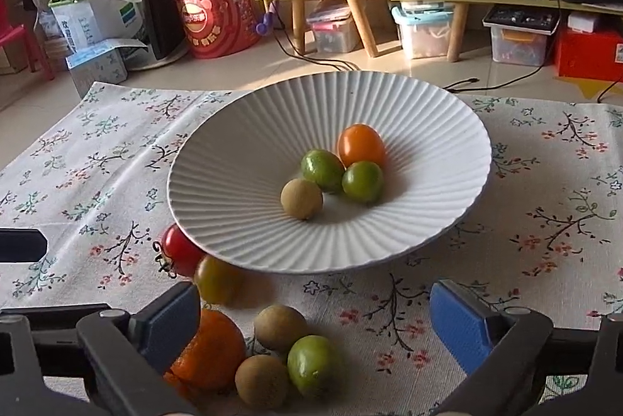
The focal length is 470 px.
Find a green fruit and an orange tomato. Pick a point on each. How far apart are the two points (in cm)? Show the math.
Green fruit: at (319, 167), depth ~ 30.2 cm
Orange tomato: at (358, 142), depth ~ 31.0 cm
Difference in the image plane ~ 3.1 cm
Depth difference = 31.0 - 30.2 = 0.8 cm
Total distance = sqrt(difference in the image plane**2 + depth difference**2) = sqrt(3.1**2 + 0.8**2) = 3.2 cm
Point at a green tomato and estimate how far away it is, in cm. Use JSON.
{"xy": [316, 369], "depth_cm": 19.2}
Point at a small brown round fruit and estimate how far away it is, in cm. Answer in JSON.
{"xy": [260, 381], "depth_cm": 19.5}
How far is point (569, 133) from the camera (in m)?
0.32
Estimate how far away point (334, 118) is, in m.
0.35
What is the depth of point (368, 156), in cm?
30.6
